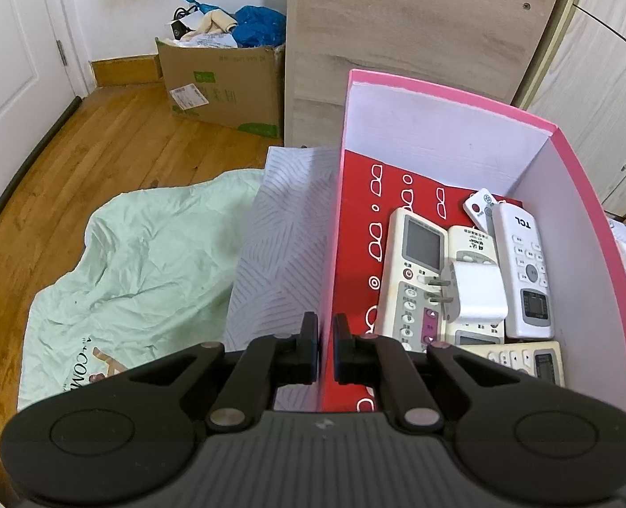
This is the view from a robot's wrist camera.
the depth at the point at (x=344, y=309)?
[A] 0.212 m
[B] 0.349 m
[A]
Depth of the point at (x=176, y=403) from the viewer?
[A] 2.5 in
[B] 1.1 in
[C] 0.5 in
[A]
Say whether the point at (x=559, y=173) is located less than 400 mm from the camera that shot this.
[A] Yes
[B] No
[A]
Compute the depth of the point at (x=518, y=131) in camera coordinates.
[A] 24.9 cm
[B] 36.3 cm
[A]
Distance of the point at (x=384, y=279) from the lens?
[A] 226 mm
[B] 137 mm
[A]
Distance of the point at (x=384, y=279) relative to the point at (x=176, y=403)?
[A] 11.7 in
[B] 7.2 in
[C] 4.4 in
[B]
